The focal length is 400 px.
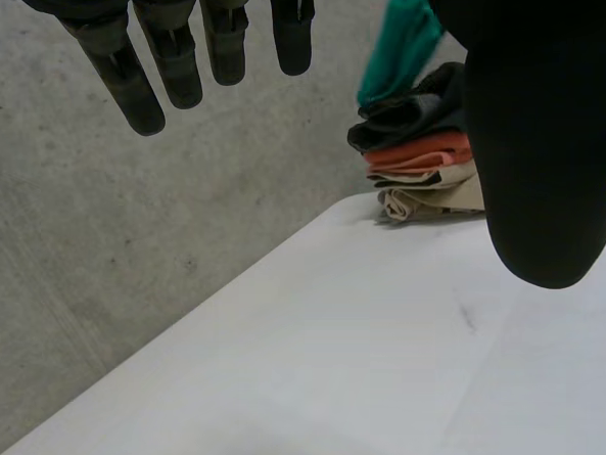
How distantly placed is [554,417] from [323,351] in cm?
23.1

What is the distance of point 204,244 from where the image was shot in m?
0.771

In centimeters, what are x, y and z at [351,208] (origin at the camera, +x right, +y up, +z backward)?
(10.8, 4.4, -90.5)

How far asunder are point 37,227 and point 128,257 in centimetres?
14.0

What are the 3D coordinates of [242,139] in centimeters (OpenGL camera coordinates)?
(-12.6, 18.4, -83.9)

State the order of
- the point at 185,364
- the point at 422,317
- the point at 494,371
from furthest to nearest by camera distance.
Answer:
the point at 185,364
the point at 422,317
the point at 494,371

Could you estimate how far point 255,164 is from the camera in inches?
33.85

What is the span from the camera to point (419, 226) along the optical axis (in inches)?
25.38

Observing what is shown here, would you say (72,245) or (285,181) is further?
(285,181)

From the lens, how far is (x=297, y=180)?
0.933 meters

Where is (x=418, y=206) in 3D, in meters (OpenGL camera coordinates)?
(0.182, 0.034, -0.632)

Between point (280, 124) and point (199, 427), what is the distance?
2.180 feet

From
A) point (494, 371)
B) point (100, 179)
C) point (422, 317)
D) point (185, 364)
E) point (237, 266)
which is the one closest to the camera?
point (494, 371)

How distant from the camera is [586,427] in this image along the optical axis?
254 mm

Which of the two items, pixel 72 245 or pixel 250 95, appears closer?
pixel 72 245

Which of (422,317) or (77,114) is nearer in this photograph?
(422,317)

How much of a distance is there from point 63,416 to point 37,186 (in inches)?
13.30

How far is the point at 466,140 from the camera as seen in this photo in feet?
1.812

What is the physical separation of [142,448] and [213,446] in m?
0.098

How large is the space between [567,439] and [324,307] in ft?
1.036

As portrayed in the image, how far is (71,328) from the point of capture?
24.28 inches

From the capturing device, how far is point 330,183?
3.293ft

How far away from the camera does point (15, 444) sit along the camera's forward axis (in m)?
0.562
